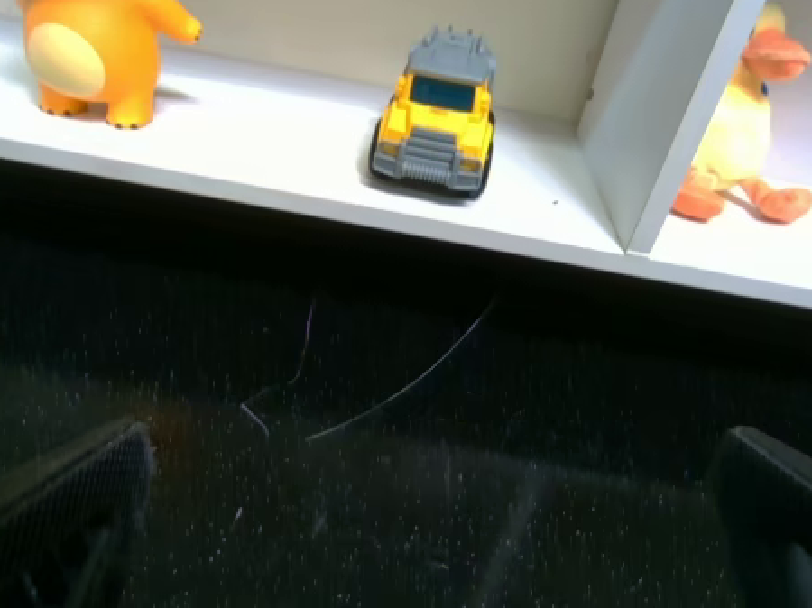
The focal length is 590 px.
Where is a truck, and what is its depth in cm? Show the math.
Position in the image: (437, 110)
Endpoints: (392, 98), (494, 121)
Size in pixels = sqrt((494 - 392)**2 + (121 - 98)**2) = 105 px
True size ~ 5.2 cm
Depth = focal length * true size / size in pixels = 590 * 5.2 / 105 = 29.2 cm
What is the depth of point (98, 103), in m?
0.332
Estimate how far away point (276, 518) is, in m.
0.252
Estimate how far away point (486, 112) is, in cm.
29.1
